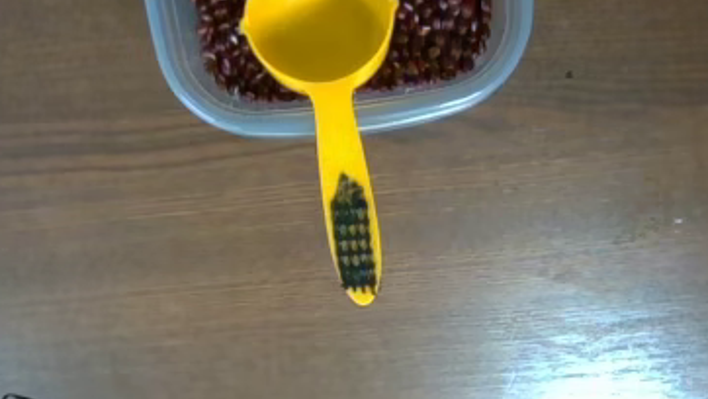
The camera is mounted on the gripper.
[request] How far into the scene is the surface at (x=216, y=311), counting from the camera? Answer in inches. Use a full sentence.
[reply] The distance between the lens and the surface at (x=216, y=311) is 14.5 inches.
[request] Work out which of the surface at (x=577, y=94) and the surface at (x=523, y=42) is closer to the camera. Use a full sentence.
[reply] Between the surface at (x=523, y=42) and the surface at (x=577, y=94), the nearer to the camera turns out to be the surface at (x=523, y=42).
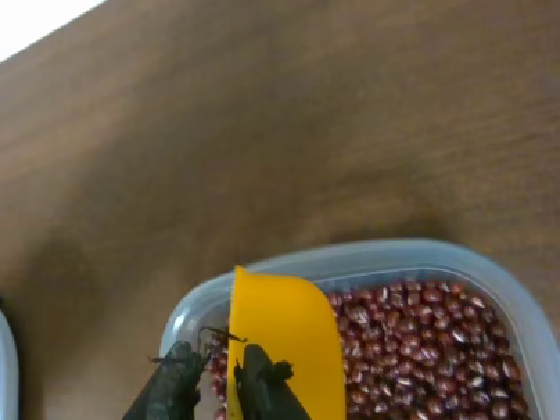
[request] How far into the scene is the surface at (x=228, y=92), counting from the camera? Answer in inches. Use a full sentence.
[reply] The distance between the lens and the surface at (x=228, y=92) is 12.7 inches.
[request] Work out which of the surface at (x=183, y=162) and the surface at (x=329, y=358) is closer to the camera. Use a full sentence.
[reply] Between the surface at (x=329, y=358) and the surface at (x=183, y=162), the nearer to the camera turns out to be the surface at (x=329, y=358).
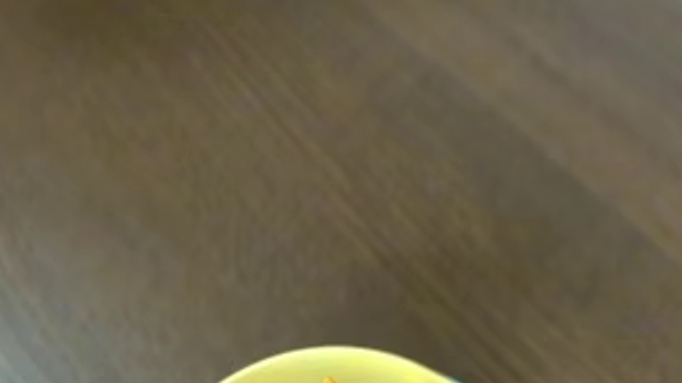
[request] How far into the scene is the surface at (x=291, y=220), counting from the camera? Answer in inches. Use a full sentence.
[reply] The distance between the lens and the surface at (x=291, y=220) is 14.3 inches.
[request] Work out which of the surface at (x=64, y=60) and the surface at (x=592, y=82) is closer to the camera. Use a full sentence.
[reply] Between the surface at (x=592, y=82) and the surface at (x=64, y=60), the nearer to the camera turns out to be the surface at (x=592, y=82).
